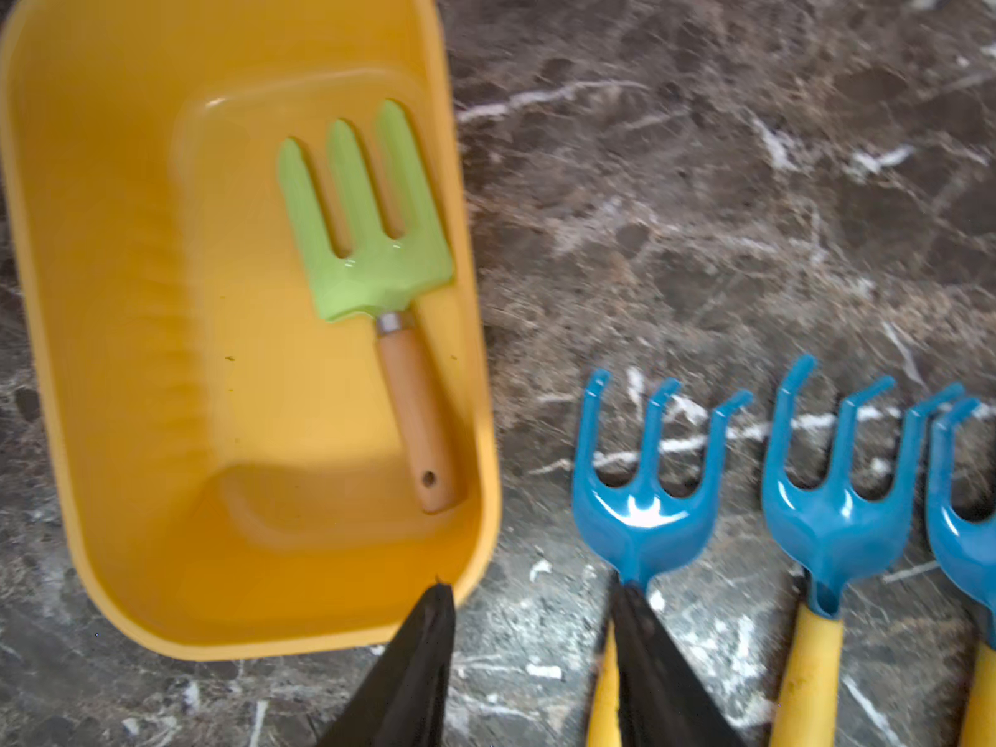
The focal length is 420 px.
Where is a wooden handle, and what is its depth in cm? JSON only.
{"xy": [417, 400], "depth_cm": 18.7}
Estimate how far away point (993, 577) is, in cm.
19.6
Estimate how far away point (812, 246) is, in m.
0.202
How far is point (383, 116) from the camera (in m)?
0.203
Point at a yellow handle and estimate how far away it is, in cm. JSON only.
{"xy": [803, 724], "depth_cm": 19.4}
